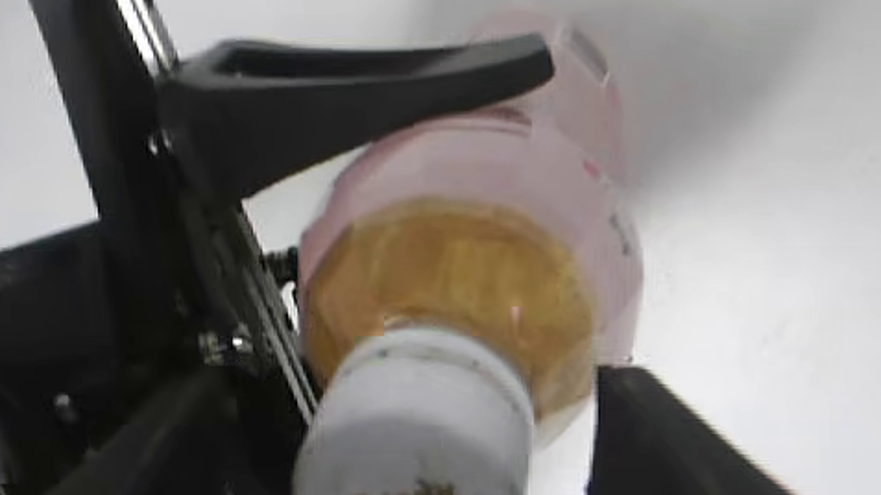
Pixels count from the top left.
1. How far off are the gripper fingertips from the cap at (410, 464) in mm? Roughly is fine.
19 mm.
